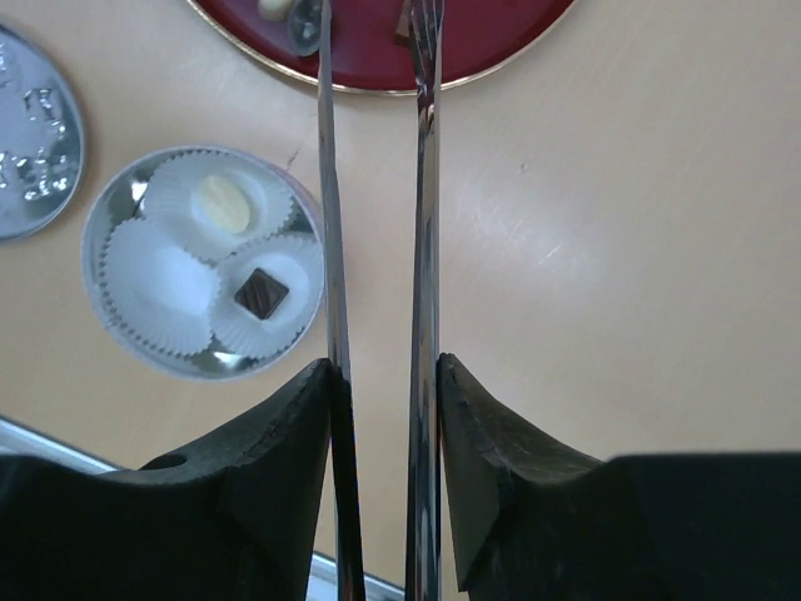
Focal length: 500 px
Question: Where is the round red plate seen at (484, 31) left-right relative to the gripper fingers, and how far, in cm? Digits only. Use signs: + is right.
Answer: 6.0

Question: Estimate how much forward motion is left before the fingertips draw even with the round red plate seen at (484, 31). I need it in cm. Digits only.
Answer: 26.0

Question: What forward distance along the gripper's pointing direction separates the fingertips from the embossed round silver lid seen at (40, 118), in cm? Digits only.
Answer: 20.7

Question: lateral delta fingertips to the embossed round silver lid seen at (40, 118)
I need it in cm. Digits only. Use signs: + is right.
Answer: -22.2

